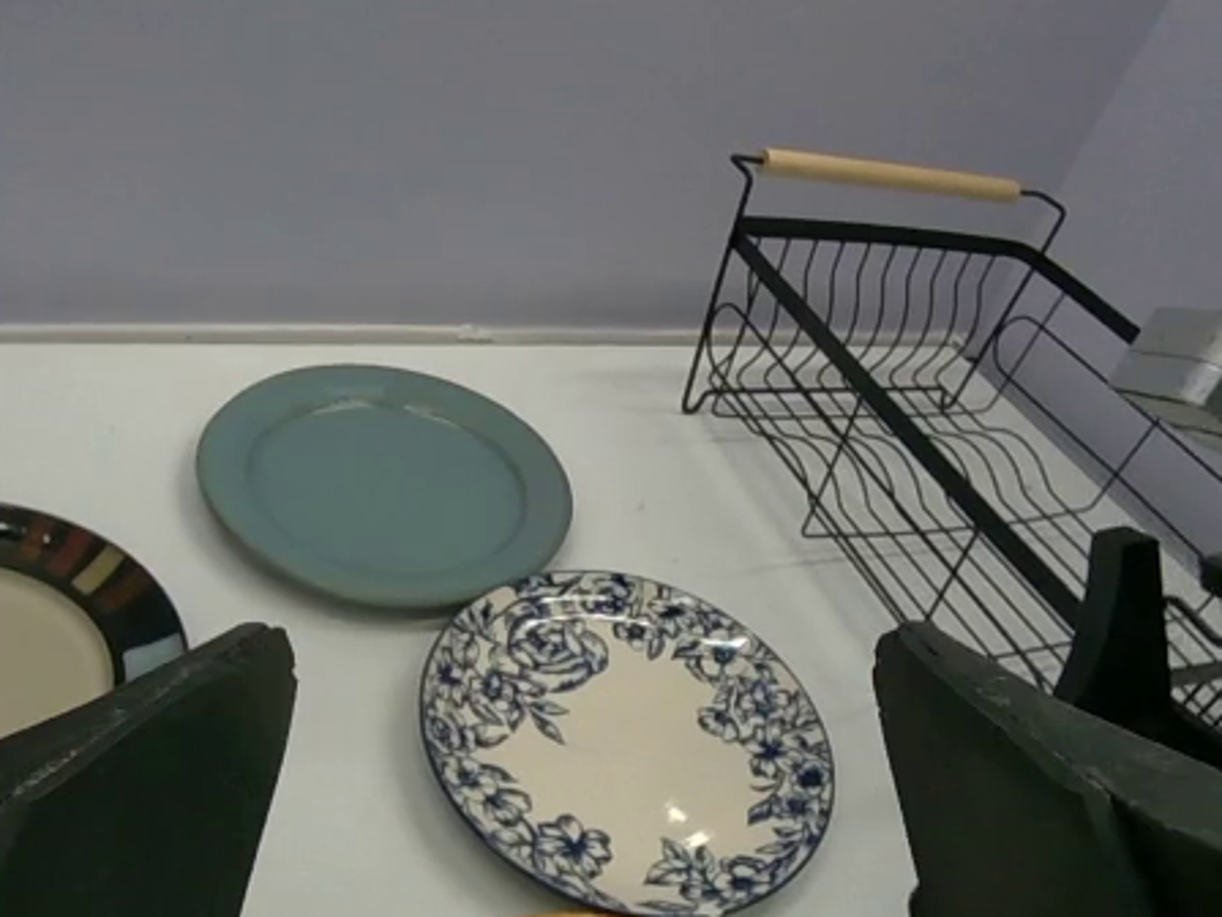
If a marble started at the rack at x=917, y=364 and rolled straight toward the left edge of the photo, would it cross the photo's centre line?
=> Yes.
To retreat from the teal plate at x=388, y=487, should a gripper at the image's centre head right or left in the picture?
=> Right.
